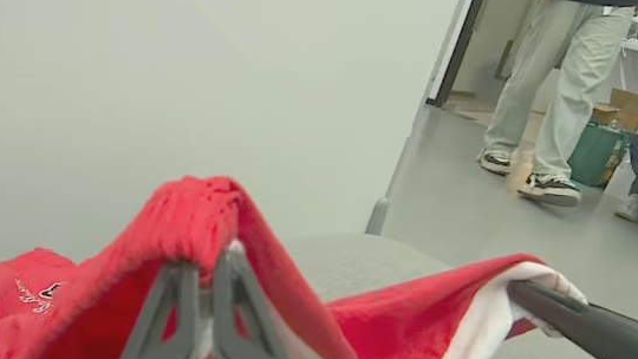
Prompt: Work out whether the spot at (162,39) or the spot at (470,309) is the more distant one. Reply in plain English.
Response: The spot at (162,39) is deeper.

Prompt: Looking at this photo, what's the depth of the spot at (549,173)? No need to be exact. Reply in plain English.
Response: The camera is 2897 mm from the spot at (549,173).

Prompt: Along the viewing direction, how far away is the spot at (486,308)? No need to be exact. Reply in plain English.
Response: About 276 mm from the camera.

Prompt: Now determine: the spot at (108,148) or the spot at (611,241), which is farther from the camera? Reply in plain English.
Response: The spot at (611,241) is the more distant one.

Prompt: From where this photo was taken, how far away is the spot at (32,113)? No need to be exact. Reply in plain English.
Response: I'd estimate 604 mm.

Prompt: Find the distance between the spot at (162,39) and the spot at (486,308). No need to be exact. Reply in plain English.
Response: It comes to 554 mm.

